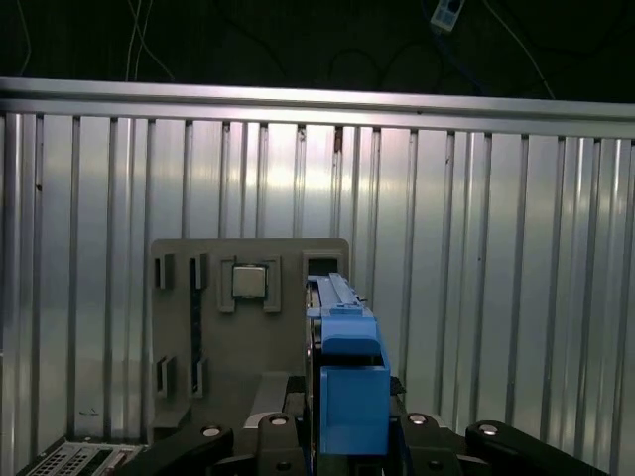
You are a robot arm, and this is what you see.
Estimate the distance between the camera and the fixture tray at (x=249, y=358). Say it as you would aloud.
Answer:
forty-two centimetres
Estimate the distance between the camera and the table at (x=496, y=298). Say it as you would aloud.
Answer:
forty-three centimetres
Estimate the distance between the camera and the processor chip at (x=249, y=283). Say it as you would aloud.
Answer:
forty centimetres
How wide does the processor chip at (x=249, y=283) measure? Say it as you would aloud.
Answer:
three centimetres
